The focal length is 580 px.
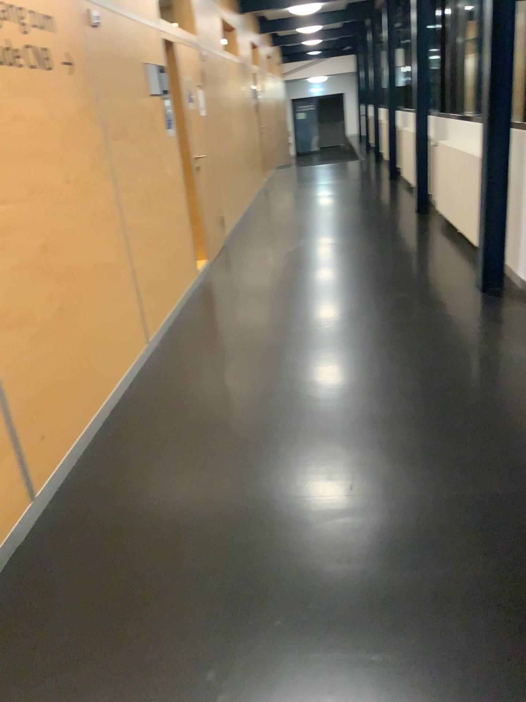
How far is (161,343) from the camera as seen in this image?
13.1 ft

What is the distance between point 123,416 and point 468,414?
1.72 meters

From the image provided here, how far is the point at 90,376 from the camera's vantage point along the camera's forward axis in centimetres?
293

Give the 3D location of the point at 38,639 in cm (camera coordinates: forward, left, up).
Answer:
(176, 68, -90)

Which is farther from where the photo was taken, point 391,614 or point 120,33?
point 120,33

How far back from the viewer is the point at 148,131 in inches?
163

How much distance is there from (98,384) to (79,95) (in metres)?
1.48

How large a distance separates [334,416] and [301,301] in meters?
1.78

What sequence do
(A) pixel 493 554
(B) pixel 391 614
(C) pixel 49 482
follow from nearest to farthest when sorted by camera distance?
(B) pixel 391 614
(A) pixel 493 554
(C) pixel 49 482

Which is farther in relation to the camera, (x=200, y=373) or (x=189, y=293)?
(x=189, y=293)

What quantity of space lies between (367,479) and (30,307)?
153 centimetres

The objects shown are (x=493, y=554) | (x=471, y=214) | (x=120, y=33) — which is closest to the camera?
(x=493, y=554)

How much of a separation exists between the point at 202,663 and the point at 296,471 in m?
0.93

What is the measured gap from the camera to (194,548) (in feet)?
6.72

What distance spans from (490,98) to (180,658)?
369 centimetres

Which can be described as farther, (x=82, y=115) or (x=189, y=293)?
(x=189, y=293)

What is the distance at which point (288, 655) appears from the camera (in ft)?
5.25

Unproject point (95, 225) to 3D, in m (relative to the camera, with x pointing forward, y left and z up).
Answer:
(3.10, 0.88, 0.63)

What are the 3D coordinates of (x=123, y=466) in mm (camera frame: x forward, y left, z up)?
(2600, 620, -550)

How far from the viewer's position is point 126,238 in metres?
3.58

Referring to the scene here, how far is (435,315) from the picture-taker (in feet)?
12.7

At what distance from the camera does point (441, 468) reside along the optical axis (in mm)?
2316

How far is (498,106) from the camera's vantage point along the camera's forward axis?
3.76 metres
